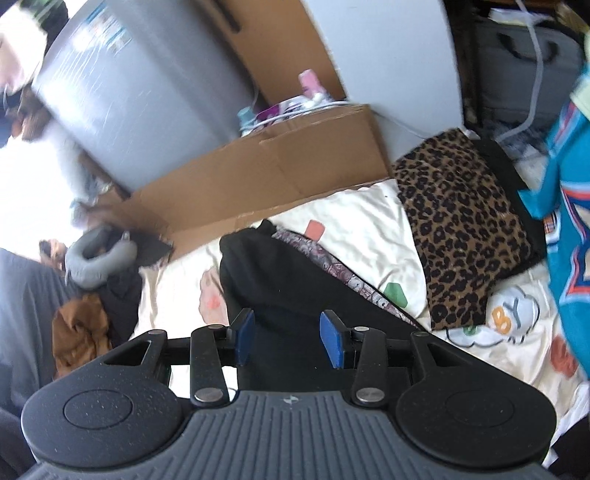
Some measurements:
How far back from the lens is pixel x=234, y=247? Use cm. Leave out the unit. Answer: 60.5
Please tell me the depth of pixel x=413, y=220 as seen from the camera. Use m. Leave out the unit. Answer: 0.434
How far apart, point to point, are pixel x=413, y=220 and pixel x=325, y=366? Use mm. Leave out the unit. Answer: 290
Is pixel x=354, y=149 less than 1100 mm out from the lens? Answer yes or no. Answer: yes
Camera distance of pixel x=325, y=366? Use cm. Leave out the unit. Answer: 42.8
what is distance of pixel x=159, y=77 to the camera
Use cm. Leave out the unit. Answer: 48.7
